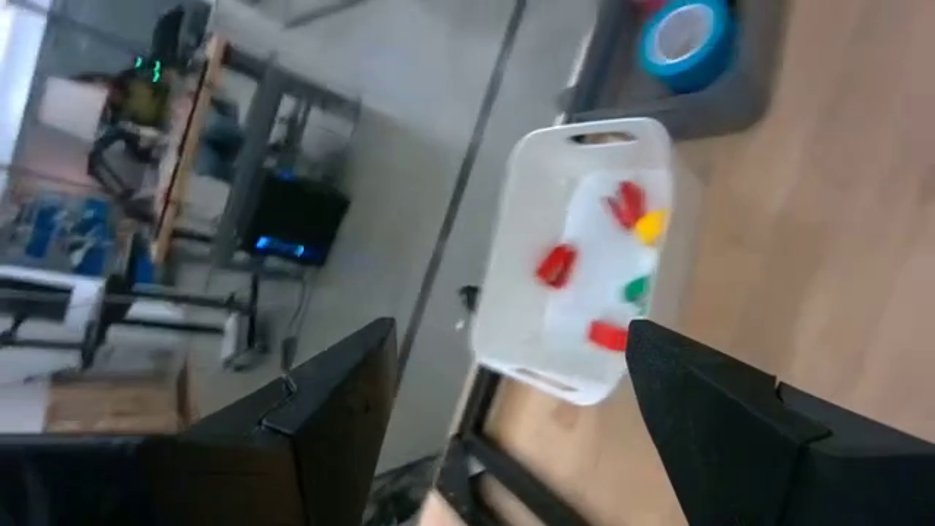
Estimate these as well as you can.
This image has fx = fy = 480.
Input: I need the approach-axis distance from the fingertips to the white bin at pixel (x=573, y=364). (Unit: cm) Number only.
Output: 25.1
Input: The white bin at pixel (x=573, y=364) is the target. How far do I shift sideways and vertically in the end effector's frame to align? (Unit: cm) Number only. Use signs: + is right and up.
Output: (7.5, -15.8)
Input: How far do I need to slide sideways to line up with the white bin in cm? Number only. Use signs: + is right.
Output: 7.5
